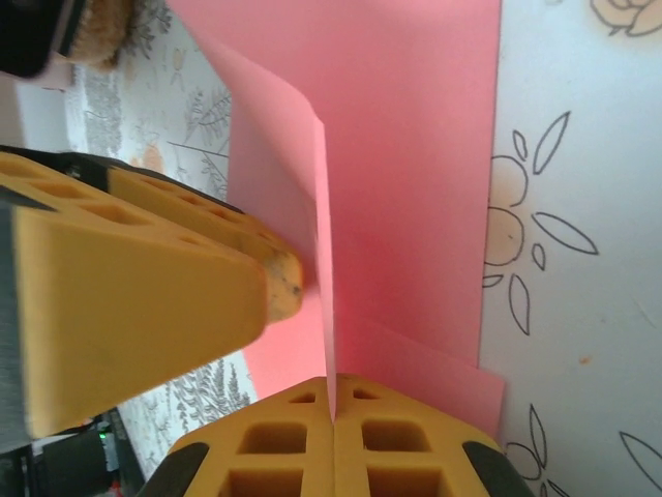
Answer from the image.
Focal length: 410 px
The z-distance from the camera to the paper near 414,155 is 85 millimetres.
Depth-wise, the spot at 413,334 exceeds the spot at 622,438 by 28 millimetres.
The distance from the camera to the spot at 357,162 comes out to 97 millimetres.
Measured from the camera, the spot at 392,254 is 92 millimetres away.
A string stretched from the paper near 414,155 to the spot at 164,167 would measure 172 millimetres.
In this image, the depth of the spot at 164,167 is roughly 218 millimetres.
